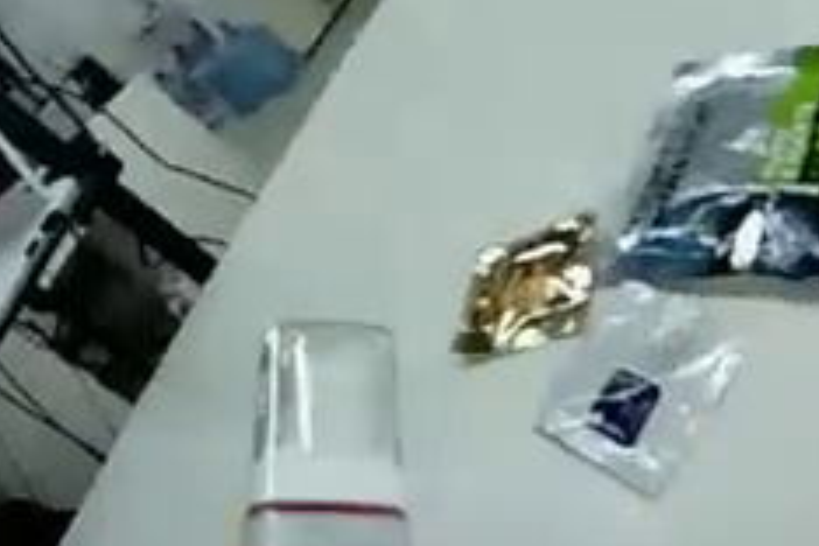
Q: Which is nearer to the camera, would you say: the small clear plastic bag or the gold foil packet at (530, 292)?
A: The small clear plastic bag, I think.
